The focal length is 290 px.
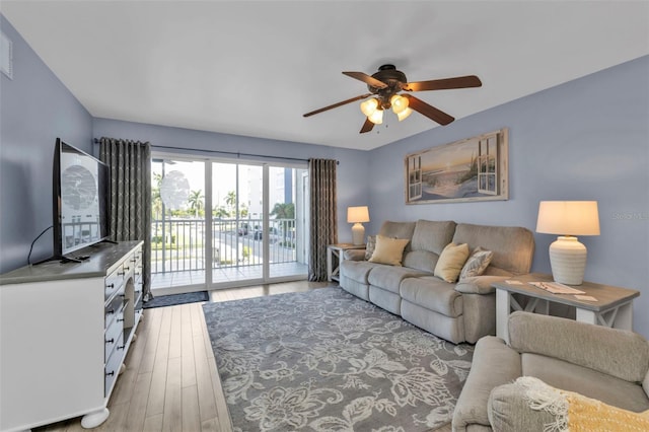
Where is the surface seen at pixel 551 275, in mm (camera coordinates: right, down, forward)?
(2102, 550, 2650)

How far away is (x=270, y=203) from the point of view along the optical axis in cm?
497

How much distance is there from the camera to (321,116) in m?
3.65

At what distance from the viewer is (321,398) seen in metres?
1.88

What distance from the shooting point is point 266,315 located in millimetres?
3328

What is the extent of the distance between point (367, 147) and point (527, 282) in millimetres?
3654

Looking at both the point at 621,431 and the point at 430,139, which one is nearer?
the point at 621,431

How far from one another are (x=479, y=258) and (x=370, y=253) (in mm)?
1646

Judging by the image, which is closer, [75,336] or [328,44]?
[75,336]

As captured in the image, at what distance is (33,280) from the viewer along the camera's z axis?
157cm

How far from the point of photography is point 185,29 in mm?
1964

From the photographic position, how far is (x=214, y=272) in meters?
5.11

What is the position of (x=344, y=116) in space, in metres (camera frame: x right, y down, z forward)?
(0.25, -1.28, 3.67)

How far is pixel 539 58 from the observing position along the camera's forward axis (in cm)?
233

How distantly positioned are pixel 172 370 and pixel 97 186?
73.6 inches

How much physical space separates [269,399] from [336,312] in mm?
1637

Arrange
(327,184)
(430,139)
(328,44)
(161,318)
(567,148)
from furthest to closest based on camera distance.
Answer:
(327,184) → (430,139) → (161,318) → (567,148) → (328,44)

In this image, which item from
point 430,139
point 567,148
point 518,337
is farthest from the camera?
point 430,139

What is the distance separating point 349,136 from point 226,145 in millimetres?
1955

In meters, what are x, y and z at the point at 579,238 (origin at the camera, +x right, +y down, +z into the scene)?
(2.39, 0.21, 2.68)

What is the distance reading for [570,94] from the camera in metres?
2.71

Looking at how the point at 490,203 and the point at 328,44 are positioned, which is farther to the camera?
the point at 490,203

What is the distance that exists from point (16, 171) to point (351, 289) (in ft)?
11.6
